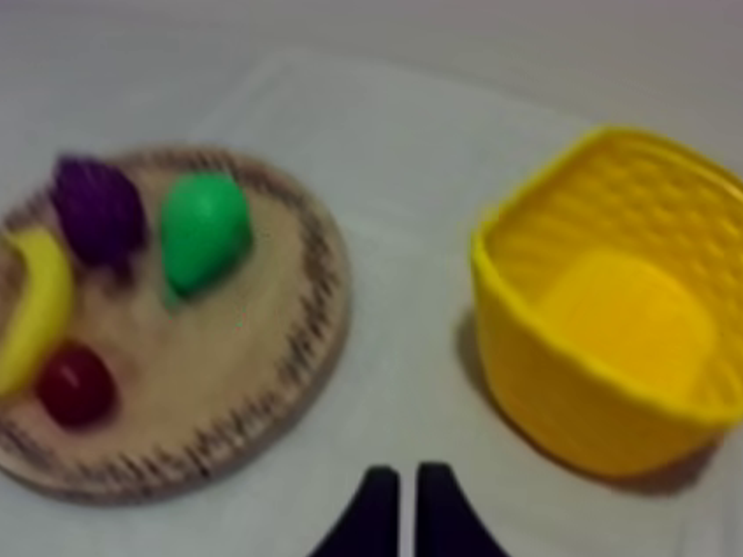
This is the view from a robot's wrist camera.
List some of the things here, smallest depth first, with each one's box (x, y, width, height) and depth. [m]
1. red toy apple: [37, 341, 81, 88], 0.360 m
2. green toy pear: [160, 172, 93, 134], 0.428 m

